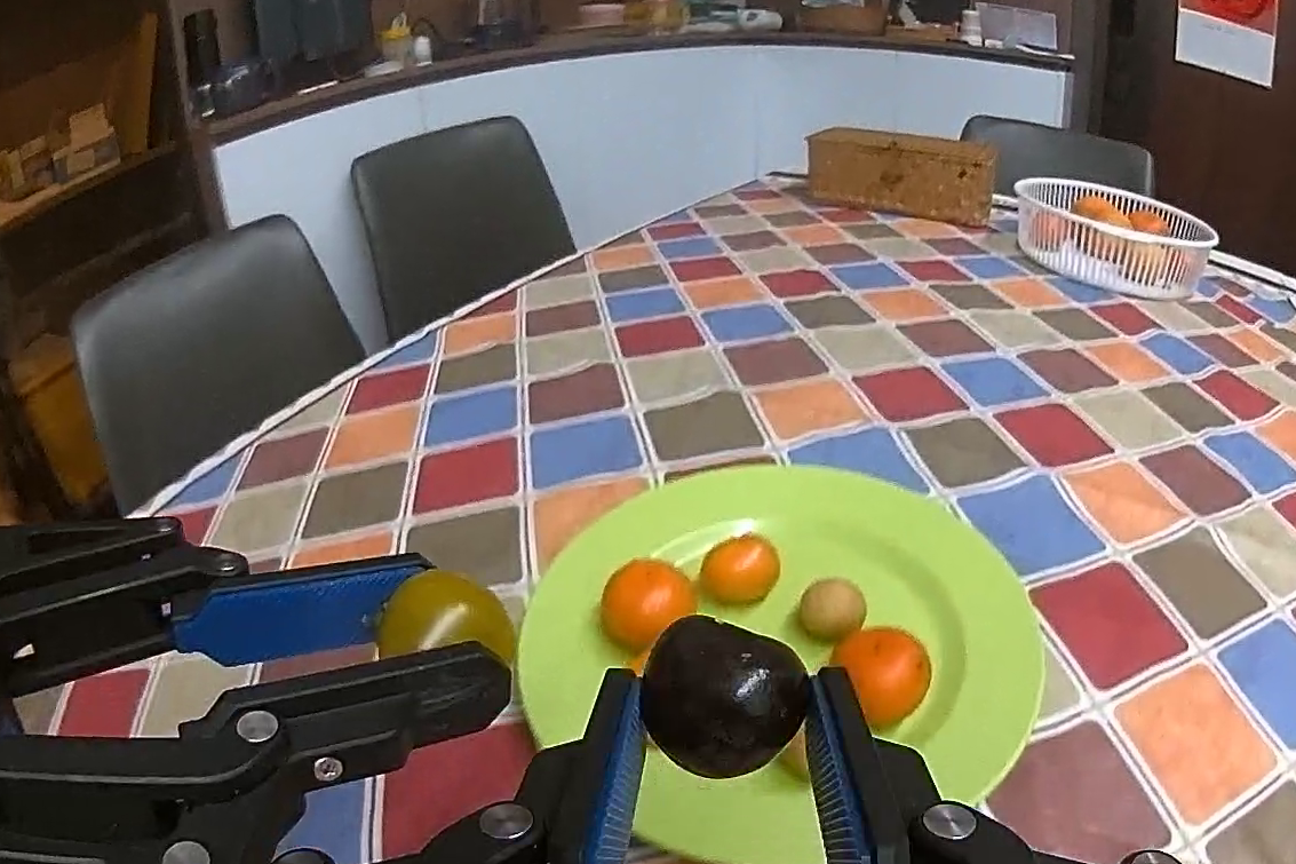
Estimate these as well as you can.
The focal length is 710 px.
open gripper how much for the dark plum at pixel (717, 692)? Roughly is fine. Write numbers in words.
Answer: Twenty-seven millimetres
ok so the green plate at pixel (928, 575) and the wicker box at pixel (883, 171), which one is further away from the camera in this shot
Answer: The wicker box
